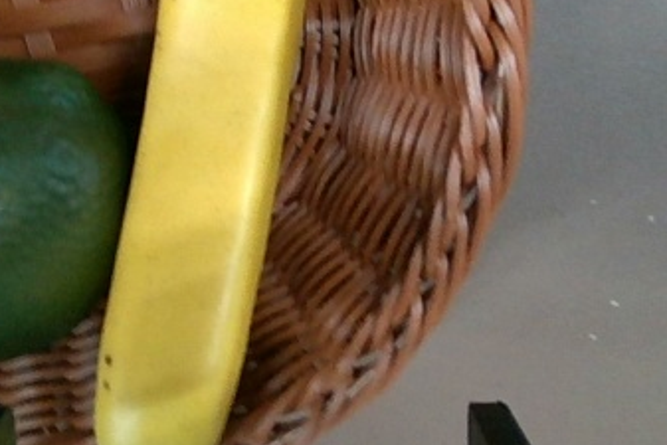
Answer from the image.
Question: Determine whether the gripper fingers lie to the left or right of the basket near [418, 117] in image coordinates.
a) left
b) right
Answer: a

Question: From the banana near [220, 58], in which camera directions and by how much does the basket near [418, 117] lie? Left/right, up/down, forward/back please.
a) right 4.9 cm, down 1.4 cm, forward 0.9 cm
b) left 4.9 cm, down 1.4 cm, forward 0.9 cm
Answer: a

